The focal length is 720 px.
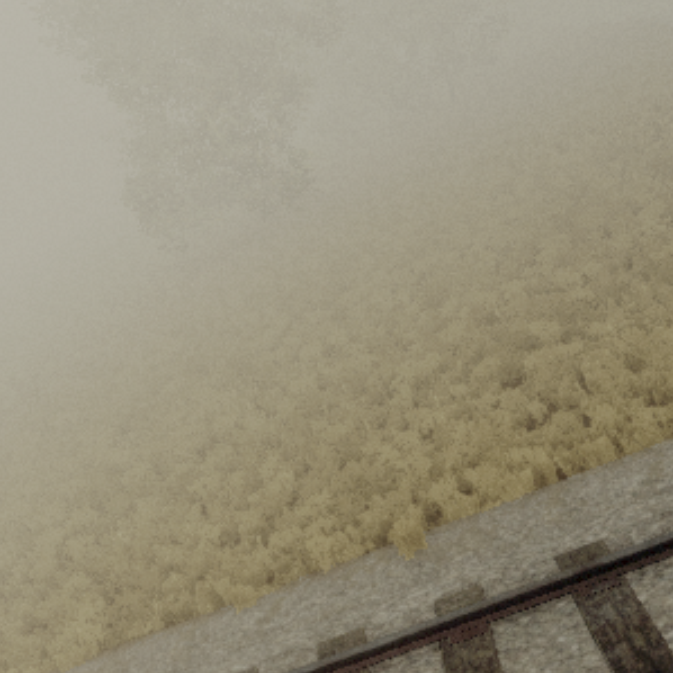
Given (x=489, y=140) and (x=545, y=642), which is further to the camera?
(x=489, y=140)

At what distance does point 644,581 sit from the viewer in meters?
7.05

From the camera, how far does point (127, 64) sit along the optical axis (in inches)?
1037

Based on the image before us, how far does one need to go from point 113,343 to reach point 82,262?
85.7ft

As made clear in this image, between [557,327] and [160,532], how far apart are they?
7826 millimetres

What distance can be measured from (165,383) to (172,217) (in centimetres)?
1370

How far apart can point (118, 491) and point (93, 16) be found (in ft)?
63.4

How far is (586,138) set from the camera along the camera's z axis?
24.0 metres

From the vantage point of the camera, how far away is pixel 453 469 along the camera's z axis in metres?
10.9

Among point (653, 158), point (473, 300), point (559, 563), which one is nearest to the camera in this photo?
point (559, 563)

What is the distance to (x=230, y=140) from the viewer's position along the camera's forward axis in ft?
91.1

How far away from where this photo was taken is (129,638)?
10.5 metres

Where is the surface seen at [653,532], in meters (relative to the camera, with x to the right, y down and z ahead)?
(3.35, 2.05, 7.55)

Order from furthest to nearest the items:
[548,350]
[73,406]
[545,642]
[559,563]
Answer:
[73,406] → [548,350] → [559,563] → [545,642]

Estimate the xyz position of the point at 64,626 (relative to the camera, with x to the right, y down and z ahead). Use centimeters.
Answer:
(-417, 445, 1132)

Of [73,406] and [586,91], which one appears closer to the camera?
[73,406]

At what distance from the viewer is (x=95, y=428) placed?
59.9 feet

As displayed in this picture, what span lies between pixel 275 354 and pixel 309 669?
423 inches

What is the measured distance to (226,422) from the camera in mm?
15376

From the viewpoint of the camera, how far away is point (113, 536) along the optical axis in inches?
518

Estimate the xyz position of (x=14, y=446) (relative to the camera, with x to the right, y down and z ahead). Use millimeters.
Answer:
(-8593, 2928, 19633)

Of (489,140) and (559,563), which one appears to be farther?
(489,140)

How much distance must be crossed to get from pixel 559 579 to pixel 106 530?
9.40 metres
